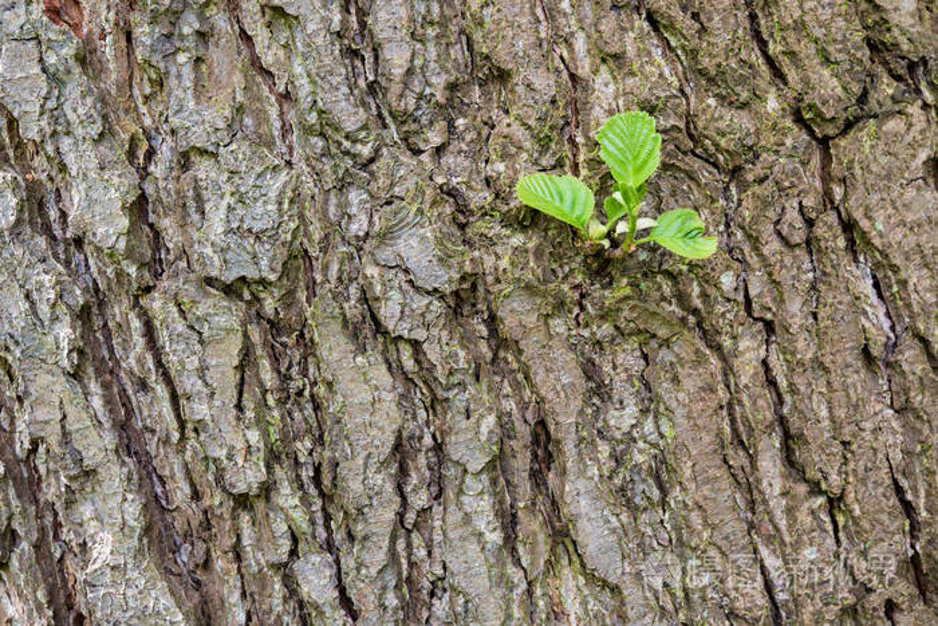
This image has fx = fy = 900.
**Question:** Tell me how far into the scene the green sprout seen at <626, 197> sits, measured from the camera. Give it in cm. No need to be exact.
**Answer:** ~33 cm

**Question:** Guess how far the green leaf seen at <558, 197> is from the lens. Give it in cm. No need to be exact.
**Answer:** ~33 cm

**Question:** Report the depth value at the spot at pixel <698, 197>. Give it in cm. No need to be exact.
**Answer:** ~36 cm

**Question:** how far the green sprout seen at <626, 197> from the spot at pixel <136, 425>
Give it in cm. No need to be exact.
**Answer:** ~21 cm

